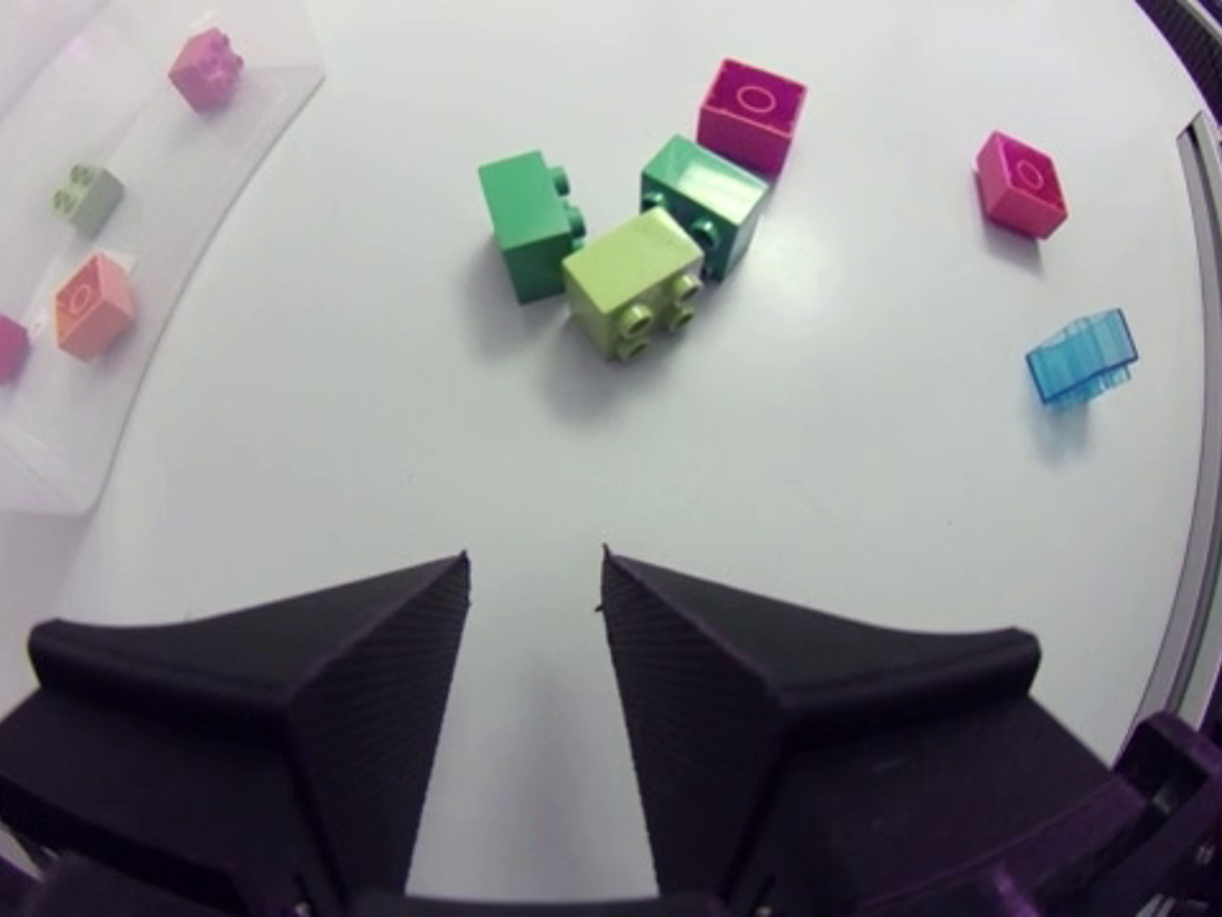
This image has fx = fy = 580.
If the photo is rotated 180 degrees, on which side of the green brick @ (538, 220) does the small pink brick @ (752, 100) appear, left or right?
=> left
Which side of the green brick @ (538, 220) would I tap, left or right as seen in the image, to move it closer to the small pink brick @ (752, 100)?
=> left
